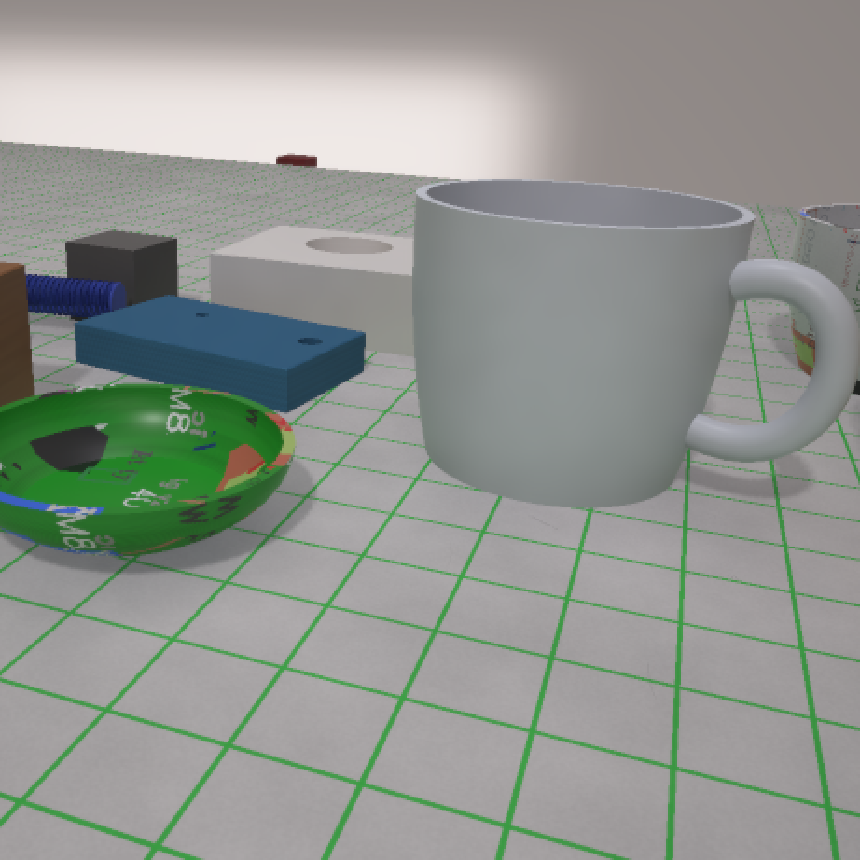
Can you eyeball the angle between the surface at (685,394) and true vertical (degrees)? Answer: 7°
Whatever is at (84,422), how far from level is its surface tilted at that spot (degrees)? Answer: 54°
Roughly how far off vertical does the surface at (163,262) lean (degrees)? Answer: 0°
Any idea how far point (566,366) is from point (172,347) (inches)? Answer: 6 inches
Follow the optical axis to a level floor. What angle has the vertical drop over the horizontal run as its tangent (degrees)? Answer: 21°
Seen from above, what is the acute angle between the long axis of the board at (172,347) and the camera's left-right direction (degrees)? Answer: 24°
